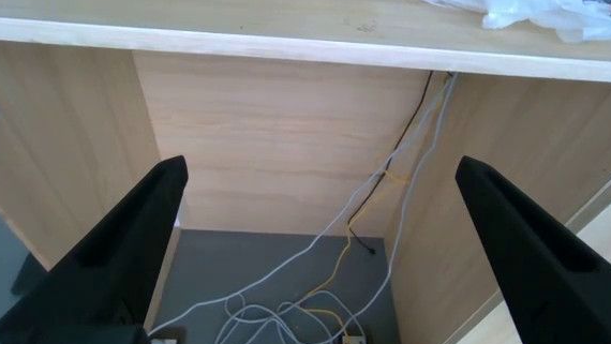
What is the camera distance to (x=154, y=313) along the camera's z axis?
1.054 metres

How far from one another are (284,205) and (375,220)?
12.12 inches

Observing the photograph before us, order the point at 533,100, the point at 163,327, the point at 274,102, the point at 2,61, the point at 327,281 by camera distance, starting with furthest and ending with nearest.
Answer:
the point at 327,281 > the point at 163,327 > the point at 274,102 > the point at 533,100 > the point at 2,61

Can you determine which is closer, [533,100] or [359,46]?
[359,46]

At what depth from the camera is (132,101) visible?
0.817 meters

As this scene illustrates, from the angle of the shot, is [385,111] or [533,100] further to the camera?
[385,111]

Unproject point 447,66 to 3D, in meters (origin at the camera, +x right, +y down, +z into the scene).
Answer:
(0.121, -0.088, 0.308)

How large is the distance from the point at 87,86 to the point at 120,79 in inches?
4.89

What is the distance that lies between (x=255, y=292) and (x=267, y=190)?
1.051ft

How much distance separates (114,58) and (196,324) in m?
0.750

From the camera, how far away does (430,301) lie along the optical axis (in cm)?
87.7

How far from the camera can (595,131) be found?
1.529 ft

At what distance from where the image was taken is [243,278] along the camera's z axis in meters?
1.135

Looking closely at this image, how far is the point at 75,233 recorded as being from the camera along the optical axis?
0.634 m

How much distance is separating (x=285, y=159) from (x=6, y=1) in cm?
73.9

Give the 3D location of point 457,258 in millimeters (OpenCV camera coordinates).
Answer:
(327, 188, 769)

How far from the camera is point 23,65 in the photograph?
0.493m

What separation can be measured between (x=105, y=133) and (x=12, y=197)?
0.242 metres

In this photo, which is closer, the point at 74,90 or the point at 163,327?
the point at 74,90

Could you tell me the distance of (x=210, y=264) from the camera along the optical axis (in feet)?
3.809

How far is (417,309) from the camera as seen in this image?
3.101 feet

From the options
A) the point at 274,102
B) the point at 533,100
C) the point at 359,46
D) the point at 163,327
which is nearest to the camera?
the point at 359,46

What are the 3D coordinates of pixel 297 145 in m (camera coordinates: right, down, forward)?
(-0.020, -0.069, 0.979)
